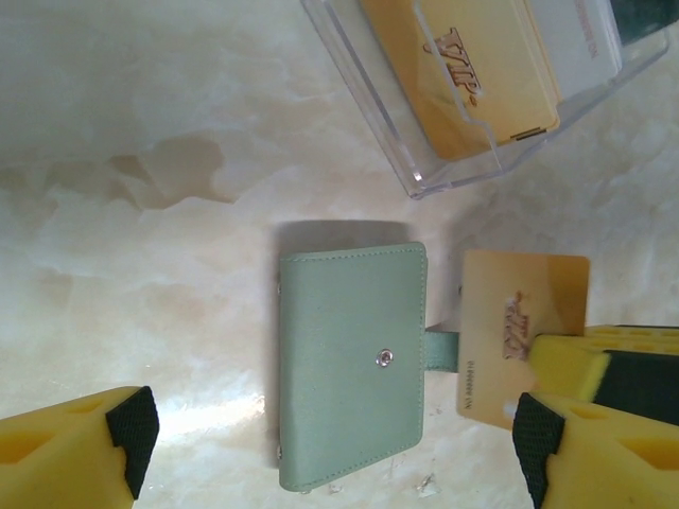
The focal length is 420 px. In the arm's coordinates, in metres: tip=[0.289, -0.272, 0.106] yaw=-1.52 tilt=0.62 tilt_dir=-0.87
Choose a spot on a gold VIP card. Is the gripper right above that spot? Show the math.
Gold VIP card: at (467, 74)
Going straight down, the gripper lands at: (226, 320)
Error right in the picture ≈ 0.090 m
Error up in the picture ≈ 0.103 m
Picture right, in the arm's axes = (cos(yaw), sin(yaw)) = (cos(-1.52), sin(-1.52)) = (0.051, -0.999)
Picture up, in the arm's axes = (-sin(yaw), cos(yaw)) = (0.999, 0.051)
Move = error right × picture right + error up × picture up = 0.090 × (0.051, -0.999) + 0.103 × (0.999, 0.051) = (0.107, -0.085) m
New position = tip + move = (0.289, -0.272) + (0.107, -0.085) = (0.396, -0.357) m
Length of the move = √(0.107² + (-0.085)²) = 0.137 m
Lined up (within 0.02 m)? 0.137 ≥ 0.02, so no
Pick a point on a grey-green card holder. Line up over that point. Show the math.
Grey-green card holder: at (350, 361)
Going straight down, the gripper lands at: (226, 320)
Error right in the picture ≈ 0.050 m
Error up in the picture ≈ -0.020 m
Picture right, in the arm's axes = (cos(yaw), sin(yaw)) = (cos(-1.52), sin(-1.52)) = (0.051, -0.999)
Picture up, in the arm's axes = (-sin(yaw), cos(yaw)) = (0.999, 0.051)
Move = error right × picture right + error up × picture up = 0.050 × (0.051, -0.999) + (-0.020) × (0.999, 0.051) = (-0.017, -0.051) m
New position = tip + move = (0.289, -0.272) + (-0.017, -0.051) = (0.272, -0.323) m
Length of the move = √((-0.017)² + (-0.051)²) = 0.054 m
Lined up already (within 0.02 m)? 0.054 ≥ 0.02, so no
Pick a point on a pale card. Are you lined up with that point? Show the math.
Pale card: at (578, 42)
Going straight down, the gripper lands at: (226, 320)
Error right in the picture ≈ 0.127 m
Error up in the picture ≈ 0.115 m
Picture right, in the arm's axes = (cos(yaw), sin(yaw)) = (cos(-1.52), sin(-1.52)) = (0.051, -0.999)
Picture up, in the arm's axes = (-sin(yaw), cos(yaw)) = (0.999, 0.051)
Move = error right × picture right + error up × picture up = 0.127 × (0.051, -0.999) + 0.115 × (0.999, 0.051) = (0.121, -0.121) m
New position = tip + move = (0.289, -0.272) + (0.121, -0.121) = (0.410, -0.393) m
Length of the move = √(0.121² + (-0.121)²) = 0.171 m
Lined up (within 0.02 m)? 0.171 ≥ 0.02, so no
